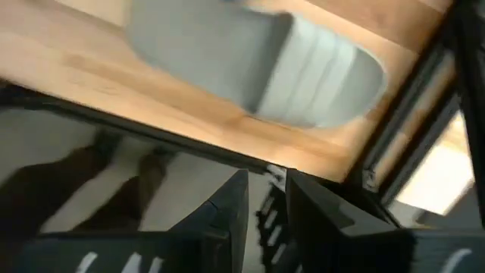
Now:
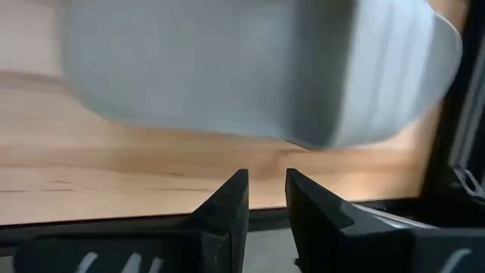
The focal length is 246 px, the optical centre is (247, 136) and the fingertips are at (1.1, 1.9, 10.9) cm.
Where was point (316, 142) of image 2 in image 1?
[253, 111]
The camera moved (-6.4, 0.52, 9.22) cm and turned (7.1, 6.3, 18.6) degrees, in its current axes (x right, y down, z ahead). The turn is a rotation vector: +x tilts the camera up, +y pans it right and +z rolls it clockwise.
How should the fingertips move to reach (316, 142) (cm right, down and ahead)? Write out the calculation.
In image 1: (253, 111)
Lens distortion: small
Without the rotation = (253, 111) rotated by (-7.1, -6.3, -18.6) degrees = (223, 145)
Parallax in x = 223 − 316 = -93 px
Pixels from centre = 223 − 247 = -24 px
Depth = (focal length × move right − pixels from centre × move ahead) / parallax = (246 × (-6.4) − (-24) × 9.22) / (-93) = (-1574.4 − (-221.28)) / (-93) = -1353.12 / (-93) = 14.5 cm
Right of the camera = (x − centre x) × depth / focal length = (316 − 247) × 14.5 / 246 = 4.1 cm
Down from the camera = (y − centre y) × depth / focal length = (142 − 136) × 14.5 / 246 = 0.4 cm
From the fingertips = (right, down, depth) − fingertips = (4.1, 0.4, 14.5) − (1.1, 1.9, 10.9) = (3.0, -1.5, 3.6) cm
Between the fingers? no
